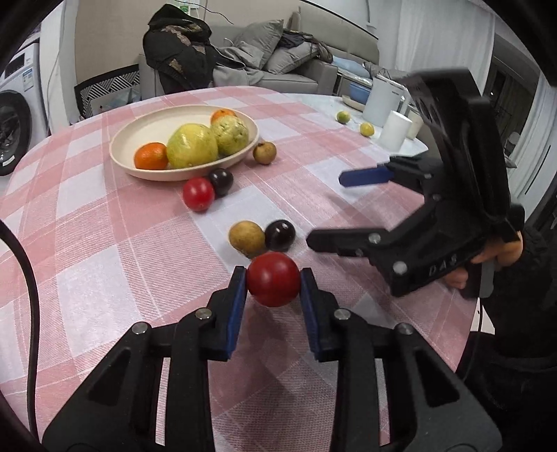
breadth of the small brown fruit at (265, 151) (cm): 2.7
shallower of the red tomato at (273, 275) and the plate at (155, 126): red tomato
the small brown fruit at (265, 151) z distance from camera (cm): 23.7
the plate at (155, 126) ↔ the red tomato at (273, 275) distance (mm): 299
